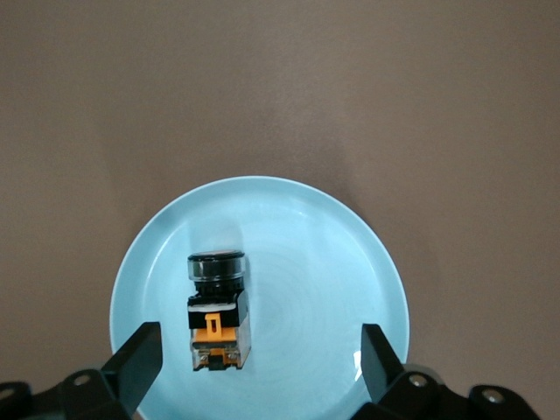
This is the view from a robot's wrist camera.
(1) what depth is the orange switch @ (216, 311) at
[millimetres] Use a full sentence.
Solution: The camera is separated from the orange switch @ (216, 311) by 193 mm.
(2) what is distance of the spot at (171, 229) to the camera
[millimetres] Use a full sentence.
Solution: The camera sees the spot at (171, 229) at a depth of 221 mm.
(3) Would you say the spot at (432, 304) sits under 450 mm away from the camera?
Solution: Yes
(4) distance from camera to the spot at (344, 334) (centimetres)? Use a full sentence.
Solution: The range from the camera to the spot at (344, 334) is 21.7 cm.
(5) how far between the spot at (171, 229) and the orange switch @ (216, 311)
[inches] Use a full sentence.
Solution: The 3D distance between the spot at (171, 229) and the orange switch @ (216, 311) comes to 2.5 in.
